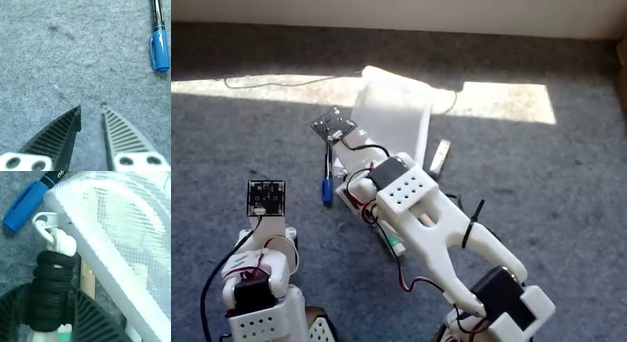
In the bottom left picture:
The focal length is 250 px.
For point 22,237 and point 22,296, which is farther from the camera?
point 22,237
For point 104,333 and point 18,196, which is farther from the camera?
point 18,196
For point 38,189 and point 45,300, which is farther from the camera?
point 38,189
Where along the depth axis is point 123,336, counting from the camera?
9.4 cm
